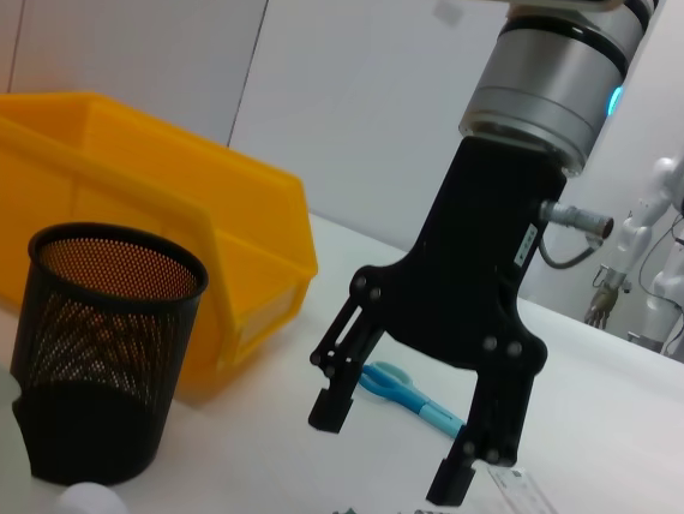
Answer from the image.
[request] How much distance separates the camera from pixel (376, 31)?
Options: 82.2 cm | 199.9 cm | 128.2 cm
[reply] 82.2 cm
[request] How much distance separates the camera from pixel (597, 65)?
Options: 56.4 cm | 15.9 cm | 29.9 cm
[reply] 29.9 cm
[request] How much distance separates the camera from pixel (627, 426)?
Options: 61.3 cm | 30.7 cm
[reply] 61.3 cm
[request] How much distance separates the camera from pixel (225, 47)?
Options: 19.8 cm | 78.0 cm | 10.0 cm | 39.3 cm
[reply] 78.0 cm
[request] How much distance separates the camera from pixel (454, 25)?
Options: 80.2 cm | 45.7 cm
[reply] 80.2 cm
